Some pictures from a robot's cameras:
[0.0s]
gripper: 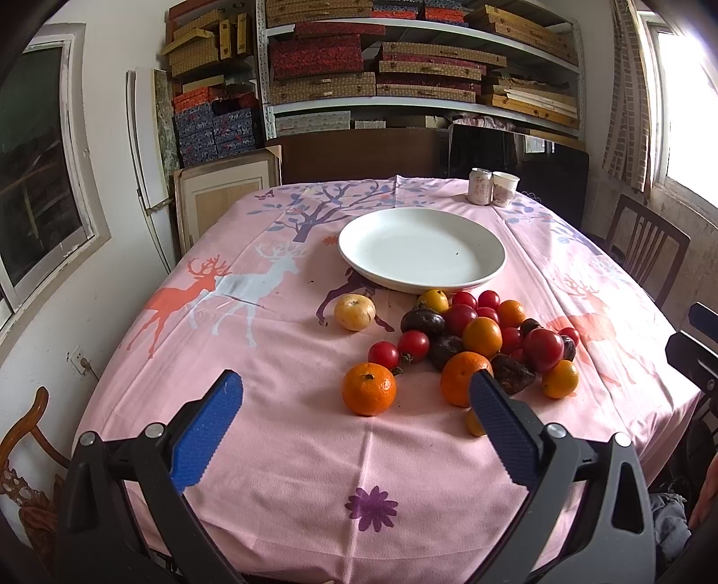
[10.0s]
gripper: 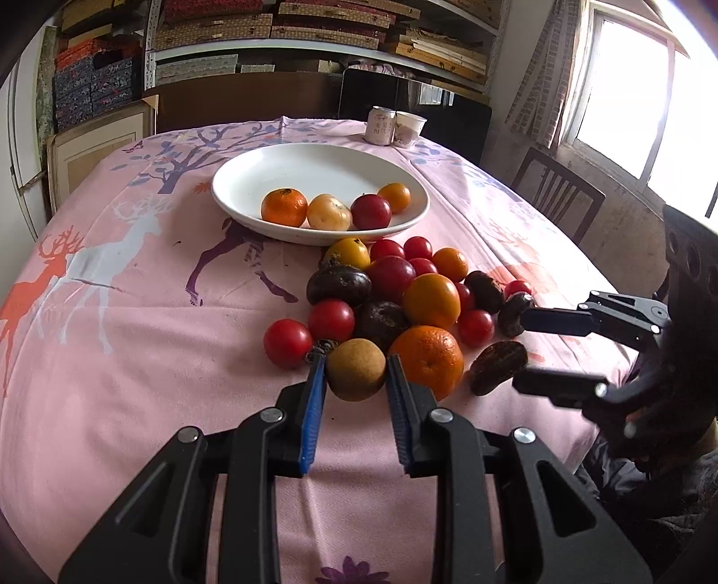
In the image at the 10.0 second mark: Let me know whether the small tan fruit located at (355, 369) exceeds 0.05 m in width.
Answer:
No
